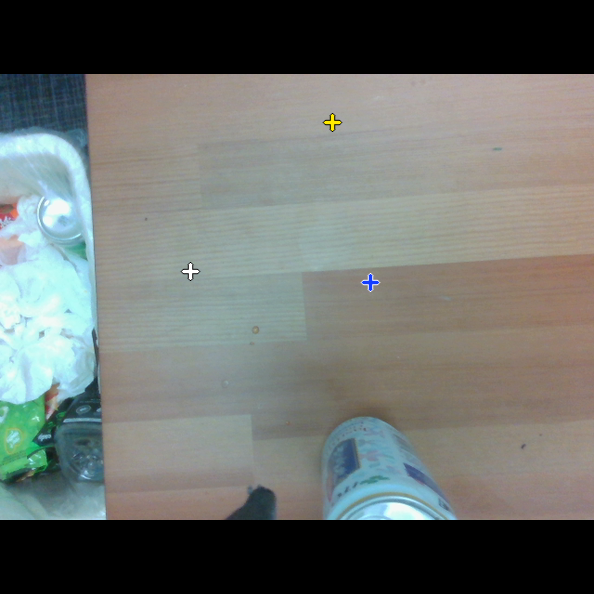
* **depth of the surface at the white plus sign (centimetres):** 36
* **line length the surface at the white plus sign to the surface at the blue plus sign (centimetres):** 12
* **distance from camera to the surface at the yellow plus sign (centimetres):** 37
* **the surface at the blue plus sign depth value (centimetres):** 36
